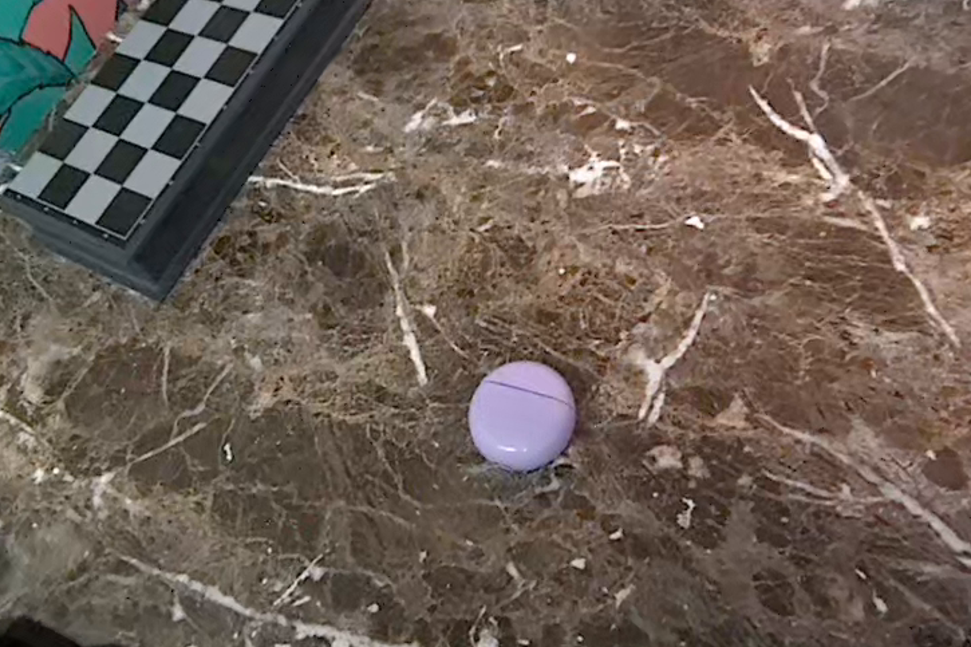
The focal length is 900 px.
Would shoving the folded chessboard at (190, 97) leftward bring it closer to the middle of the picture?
No.

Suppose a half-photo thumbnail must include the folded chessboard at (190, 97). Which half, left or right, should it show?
Left.

